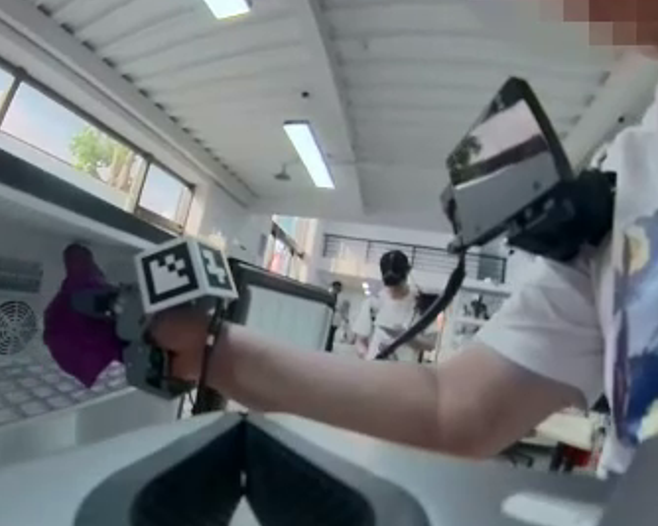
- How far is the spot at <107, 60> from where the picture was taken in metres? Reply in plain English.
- Looking through the camera, the spot at <107, 60> is about 1.66 m away.
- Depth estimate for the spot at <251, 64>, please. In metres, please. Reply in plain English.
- The spot at <251, 64> is at a depth of 1.87 m.
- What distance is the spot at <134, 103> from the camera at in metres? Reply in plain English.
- Along the camera's viewing axis, the spot at <134, 103> is 2.10 m out.
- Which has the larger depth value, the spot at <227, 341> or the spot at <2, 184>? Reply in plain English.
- Between the spot at <2, 184> and the spot at <227, 341>, the one that lies farther from the camera is the spot at <227, 341>.
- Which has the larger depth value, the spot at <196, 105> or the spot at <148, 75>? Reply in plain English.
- Between the spot at <196, 105> and the spot at <148, 75>, the more distant from the lens is the spot at <196, 105>.
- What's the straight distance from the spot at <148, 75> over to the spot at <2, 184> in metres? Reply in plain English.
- The estimated distance from the spot at <2, 184> to the spot at <148, 75> is 2.68 m.
